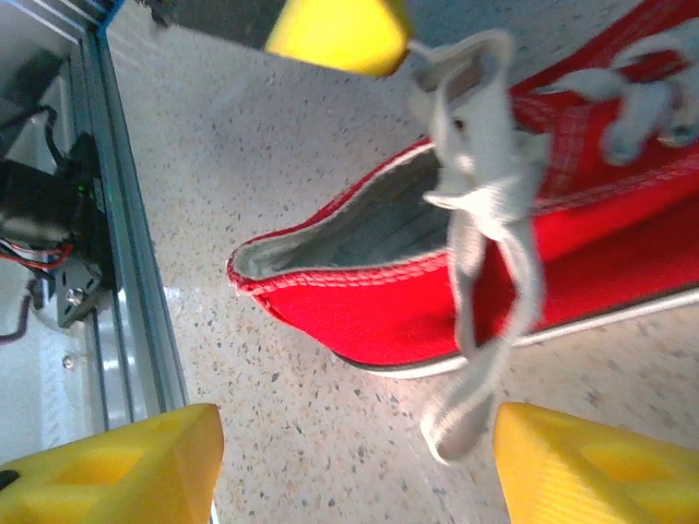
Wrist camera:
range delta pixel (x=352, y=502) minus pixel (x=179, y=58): -8 inches
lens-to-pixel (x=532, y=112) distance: 4 inches
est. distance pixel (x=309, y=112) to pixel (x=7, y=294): 17 inches
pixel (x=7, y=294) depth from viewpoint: 18 inches
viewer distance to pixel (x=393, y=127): 8 inches
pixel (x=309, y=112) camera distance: 10 inches
